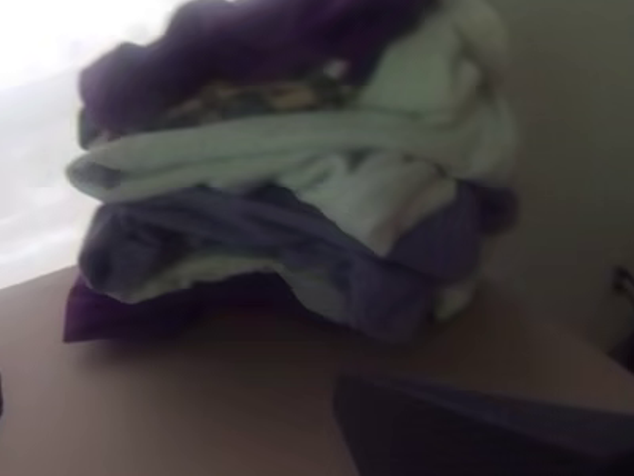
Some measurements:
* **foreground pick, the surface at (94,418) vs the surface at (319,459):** surface at (319,459)
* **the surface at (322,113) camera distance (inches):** 11.4
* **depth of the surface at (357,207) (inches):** 10.0
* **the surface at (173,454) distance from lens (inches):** 10.8
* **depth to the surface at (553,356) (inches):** 12.1
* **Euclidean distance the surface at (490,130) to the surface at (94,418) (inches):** 11.5
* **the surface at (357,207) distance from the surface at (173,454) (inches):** 6.4
